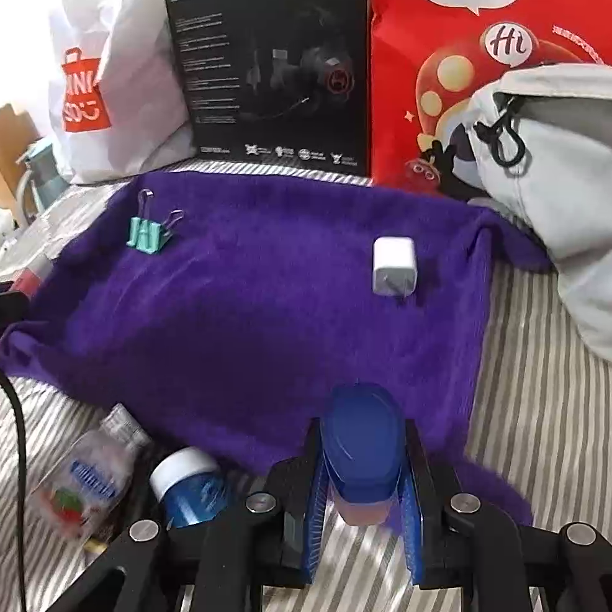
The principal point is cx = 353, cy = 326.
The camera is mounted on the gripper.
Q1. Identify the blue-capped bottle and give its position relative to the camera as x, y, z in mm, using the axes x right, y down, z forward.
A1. 0, 30, 94

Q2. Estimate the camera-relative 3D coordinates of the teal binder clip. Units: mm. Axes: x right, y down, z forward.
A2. -180, -84, 280

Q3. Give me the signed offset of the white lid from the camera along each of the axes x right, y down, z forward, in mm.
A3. -85, 63, 156

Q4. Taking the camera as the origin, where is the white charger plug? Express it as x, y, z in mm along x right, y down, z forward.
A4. 19, -40, 234

